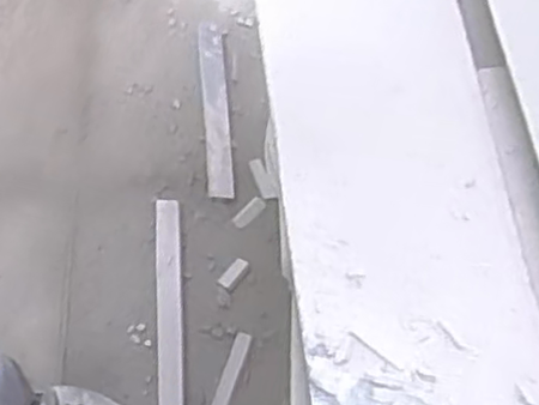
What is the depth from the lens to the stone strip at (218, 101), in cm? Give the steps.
Edge pixels: (210, 24), (222, 200)
Physical span parallel to the image plane ≈ 32.2 cm
Apparent span = sqrt((222 - 210)^2 + (200 - 24)^2) = 176 px
Focal length ≈ 830 px
Depth = focal length * physical span / apparent span = 830 * 32.2 / 176 = 151.9 cm
